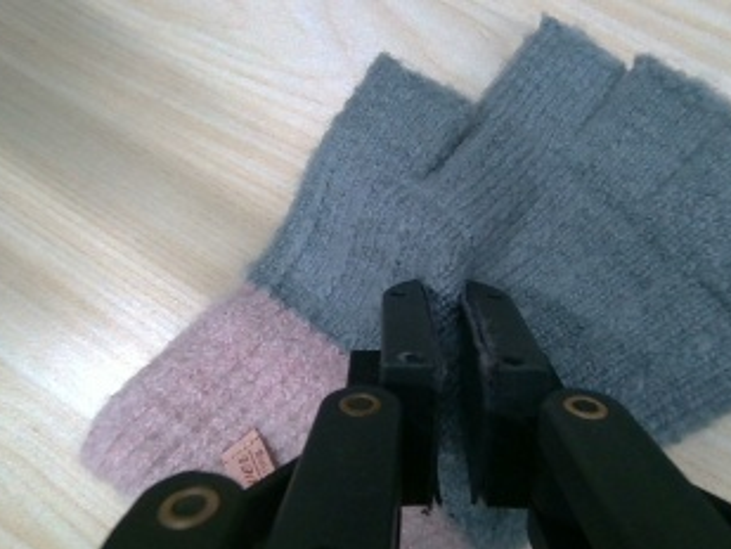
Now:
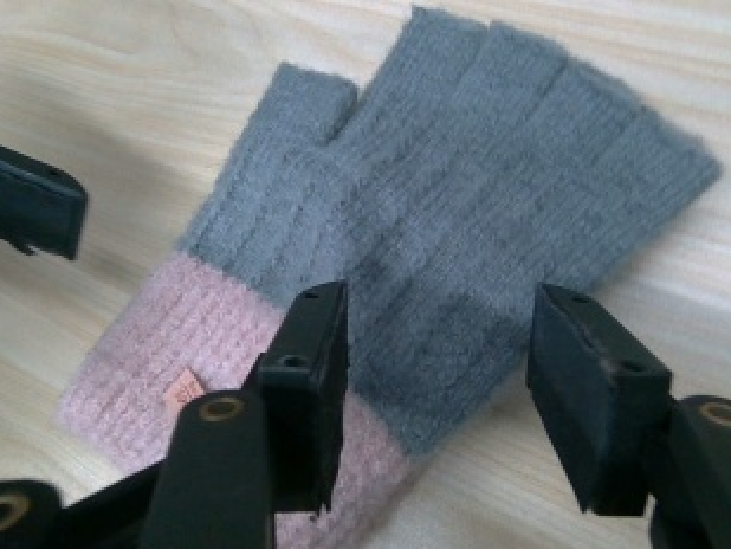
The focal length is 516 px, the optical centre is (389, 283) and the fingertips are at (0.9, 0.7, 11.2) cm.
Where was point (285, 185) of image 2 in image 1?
[374, 226]
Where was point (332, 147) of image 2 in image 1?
[431, 181]
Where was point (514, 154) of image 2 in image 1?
[630, 236]
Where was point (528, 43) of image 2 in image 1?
[681, 88]
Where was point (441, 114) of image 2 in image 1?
[555, 168]
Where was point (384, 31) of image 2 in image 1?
[476, 41]
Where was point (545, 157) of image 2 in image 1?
[669, 244]
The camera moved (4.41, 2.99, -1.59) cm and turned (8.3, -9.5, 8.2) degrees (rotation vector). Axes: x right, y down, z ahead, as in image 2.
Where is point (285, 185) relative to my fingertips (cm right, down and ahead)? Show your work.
Same point in image 1: (374, 226)
Lens distortion: small
Without the rotation = (374, 226) rotated by (-8.3, 9.5, -8.2) degrees = (457, 297)
Shift in x = 457 - 285 = 172 px
Pixels from centre = 457 - 389 = 68 px
Depth = (focal length · move right - pixels from centre · move ahead) / shift = (516 · 4.41 - 68 · (-1.59)) / 172 = (2275.56 - (-108.12)) / 172 = 2383.68 / 172 = 13.9 cm
Right of the camera = (x - centre x) · depth / focal length = (285 - 389) · 13.9 / 516 = -2.8 cm
Down from the camera = (y - centre y) · depth / focal length = (185 - 283) · 13.9 / 516 = -2.6 cm
From the fingertips = (right, down, depth) - fingertips = (-2.8, -2.6, 13.9) - (0.9, 0.7, 11.2) = (-3.7, -3.3, 2.7) cm
Between the fingers? no
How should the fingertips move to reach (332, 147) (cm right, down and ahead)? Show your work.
Same point in image 1: (431, 181)
Lens distortion: small
Without the rotation = (431, 181) rotated by (-8.3, 9.5, -8.2) degrees = (507, 244)
Shift in x = 507 - 332 = 175 px
Pixels from centre = 507 - 389 = 118 px
Depth = (focal length · move right - pixels from centre · move ahead) / shift = (516 · 4.41 - 118 · (-1.59)) / 175 = (2275.56 - (-187.62)) / 175 = 2463.18 / 175 = 14.1 cm
Right of the camera = (x - centre x) · depth / focal length = (332 - 389) · 14.1 / 516 = -1.6 cm
Down from the camera = (y - centre y) · depth / focal length = (147 - 283) · 14.1 / 516 = -3.7 cm
From the fingertips = (right, down, depth) - fingertips = (-1.6, -3.7, 14.1) - (0.9, 0.7, 11.2) = (-2.5, -4.4, 2.9) cm
Between the fingers? no
